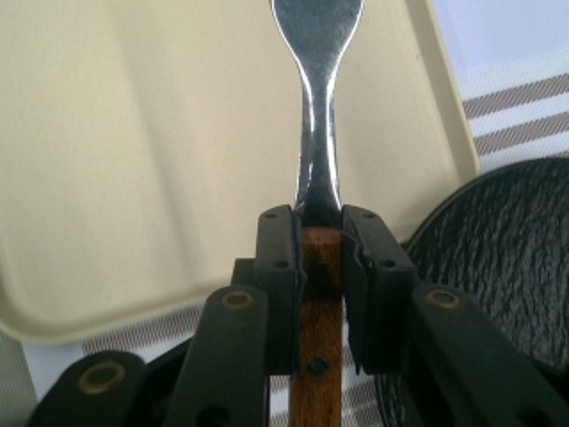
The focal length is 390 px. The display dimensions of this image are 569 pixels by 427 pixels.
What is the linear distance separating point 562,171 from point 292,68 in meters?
0.160

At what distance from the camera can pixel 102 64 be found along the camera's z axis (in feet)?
0.686

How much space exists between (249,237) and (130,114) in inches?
3.67

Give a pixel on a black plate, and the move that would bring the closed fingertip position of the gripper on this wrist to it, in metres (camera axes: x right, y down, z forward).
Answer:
[546, 258], offset (0.139, 0.019, 0.104)

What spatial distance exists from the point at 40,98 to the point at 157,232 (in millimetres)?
95

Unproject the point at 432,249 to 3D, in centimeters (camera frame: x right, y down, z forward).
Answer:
(7.8, 1.9, 20.3)

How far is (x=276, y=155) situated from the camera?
0.218 meters

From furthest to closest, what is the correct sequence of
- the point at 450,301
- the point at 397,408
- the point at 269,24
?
the point at 269,24 → the point at 397,408 → the point at 450,301

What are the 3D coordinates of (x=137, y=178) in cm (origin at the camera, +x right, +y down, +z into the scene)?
(-7.9, -1.9, 20.9)

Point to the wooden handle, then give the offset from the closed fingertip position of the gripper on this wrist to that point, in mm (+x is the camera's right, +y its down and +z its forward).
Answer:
(317, 267), offset (0, 7, -19)

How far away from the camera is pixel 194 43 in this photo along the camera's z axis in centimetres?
21.6

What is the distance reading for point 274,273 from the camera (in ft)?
0.245

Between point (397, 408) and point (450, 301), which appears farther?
point (397, 408)

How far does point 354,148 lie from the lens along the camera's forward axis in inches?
8.76

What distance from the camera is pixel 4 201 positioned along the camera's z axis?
0.656ft

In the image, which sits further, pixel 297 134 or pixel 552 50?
pixel 552 50

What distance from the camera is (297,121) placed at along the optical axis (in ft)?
0.722

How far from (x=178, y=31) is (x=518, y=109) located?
8.14 inches

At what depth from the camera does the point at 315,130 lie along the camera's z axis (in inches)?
3.97
